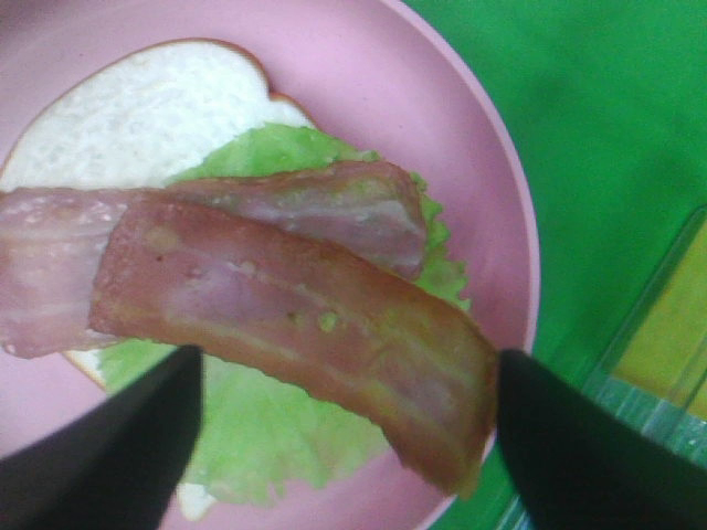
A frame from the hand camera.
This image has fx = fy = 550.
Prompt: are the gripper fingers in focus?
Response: No, the dark fingers at the lower edges are badly blurred.

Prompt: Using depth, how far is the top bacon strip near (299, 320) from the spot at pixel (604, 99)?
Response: 16.0 cm

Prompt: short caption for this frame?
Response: Bacon and lettuce on bread, pink plate

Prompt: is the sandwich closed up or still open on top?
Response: still open, no top slice

